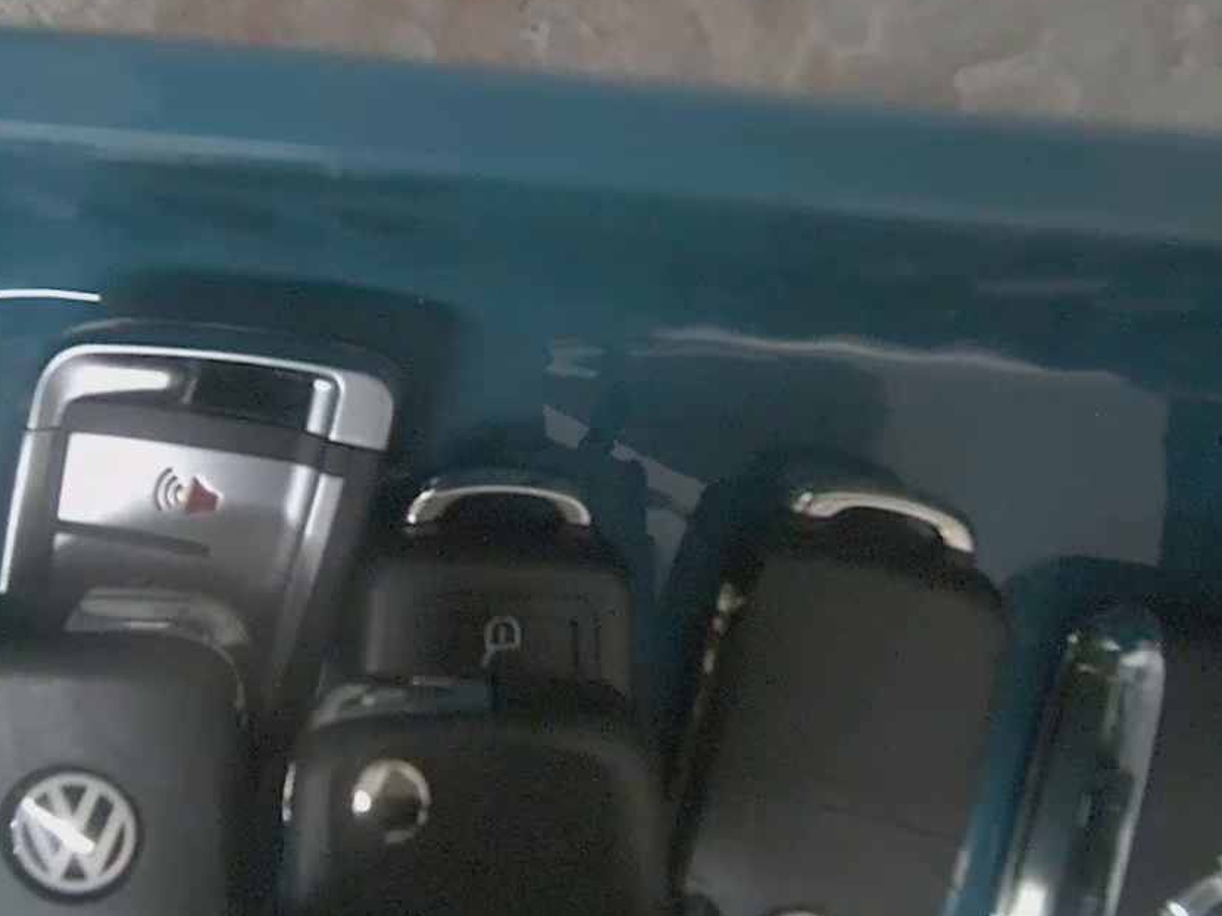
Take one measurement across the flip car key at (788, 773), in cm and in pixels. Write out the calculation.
Physical span: about 3.4 cm
Endpoints: (685, 749), (971, 816)
Apparent span = sqrt((971 - 685)^2 + (816 - 749)^2) = 294 px
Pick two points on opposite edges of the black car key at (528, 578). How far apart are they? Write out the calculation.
Physical span: about 3.1 cm
Endpoints: (361, 570), (628, 584)
Apparent span = sqrt((628 - 361)^2 + (584 - 570)^2) = 267 px
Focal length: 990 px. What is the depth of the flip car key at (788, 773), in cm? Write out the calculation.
Depth = focal length * physical span / apparent span = 990 * 3.4 / 294 = 11.4 cm
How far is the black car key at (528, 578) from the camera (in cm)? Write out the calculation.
Depth = focal length * physical span / apparent span = 990 * 3.1 / 267 = 11.5 cm
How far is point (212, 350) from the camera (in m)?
0.113
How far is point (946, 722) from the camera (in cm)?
11.4
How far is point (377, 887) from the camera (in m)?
0.082
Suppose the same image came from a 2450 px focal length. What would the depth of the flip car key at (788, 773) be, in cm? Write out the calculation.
Depth = focal length * physical span / apparent span = 2450 * 3.4 / 294 = 28.3 cm
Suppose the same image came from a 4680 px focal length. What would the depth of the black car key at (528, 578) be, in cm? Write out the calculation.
Depth = focal length * physical span / apparent span = 4680 * 3.1 / 267 = 54.3 cm
